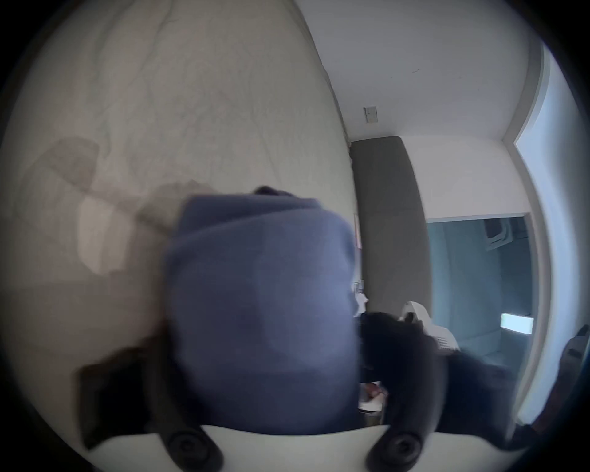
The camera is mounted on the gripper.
The depth of the point at (322,86) is 19.9 inches.
From the lens, the point at (372,199) is about 46.9 inches away.
The point at (372,199) and the point at (364,185) sit about 5.7 inches from each other.
The distance from the camera to the point at (364,185) is 49.1 inches.
The z-distance from the camera to the point at (314,140) is 12.2 inches.
Judging by eye, the point at (381,138) is 50.2 inches from the camera.
In camera coordinates, the point at (245,162) has a depth of 4.7 inches.
A string stretched from the point at (367,134) to the point at (322,86) would measure 40.9 inches.
